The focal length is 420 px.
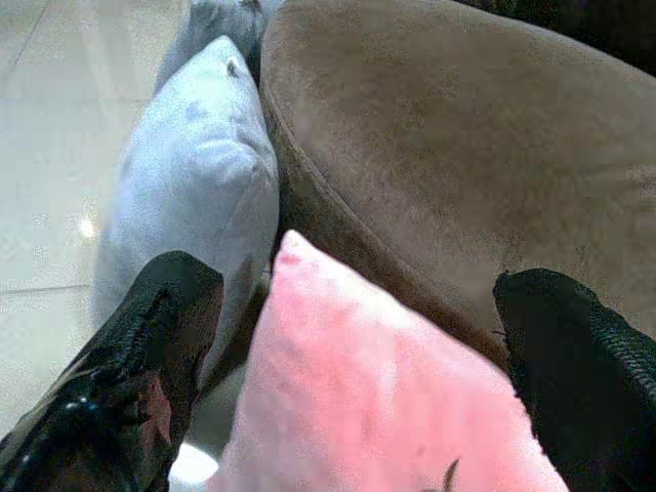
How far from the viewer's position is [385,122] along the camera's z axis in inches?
12.94

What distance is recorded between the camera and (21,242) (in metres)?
0.72

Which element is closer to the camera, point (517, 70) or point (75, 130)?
point (517, 70)

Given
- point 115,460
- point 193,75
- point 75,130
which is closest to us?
point 115,460

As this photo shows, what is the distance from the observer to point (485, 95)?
35.2cm

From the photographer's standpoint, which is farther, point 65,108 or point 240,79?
point 65,108

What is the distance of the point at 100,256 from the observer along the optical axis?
0.41 metres

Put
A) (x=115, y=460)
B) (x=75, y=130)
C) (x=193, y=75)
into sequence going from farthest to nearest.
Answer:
(x=75, y=130) → (x=193, y=75) → (x=115, y=460)

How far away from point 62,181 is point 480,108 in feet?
2.68

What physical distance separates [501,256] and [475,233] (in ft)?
0.07

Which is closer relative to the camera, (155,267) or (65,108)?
(155,267)

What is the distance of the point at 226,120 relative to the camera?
1.037ft

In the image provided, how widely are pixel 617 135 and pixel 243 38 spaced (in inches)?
17.11

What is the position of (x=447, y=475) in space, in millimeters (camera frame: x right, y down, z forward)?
(57, 113, 199)

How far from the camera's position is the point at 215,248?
31.0cm

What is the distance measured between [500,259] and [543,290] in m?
0.17

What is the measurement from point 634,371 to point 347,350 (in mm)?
187

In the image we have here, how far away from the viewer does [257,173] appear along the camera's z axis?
282 millimetres

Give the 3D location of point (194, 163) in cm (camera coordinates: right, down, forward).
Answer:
(-9.2, -5.3, 28.5)

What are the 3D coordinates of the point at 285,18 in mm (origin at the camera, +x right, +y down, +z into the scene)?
(-50, -258, 482)

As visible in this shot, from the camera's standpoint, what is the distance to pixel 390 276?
28.2cm

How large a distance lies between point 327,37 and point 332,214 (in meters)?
0.22

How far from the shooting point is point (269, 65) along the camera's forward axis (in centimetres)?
43.7
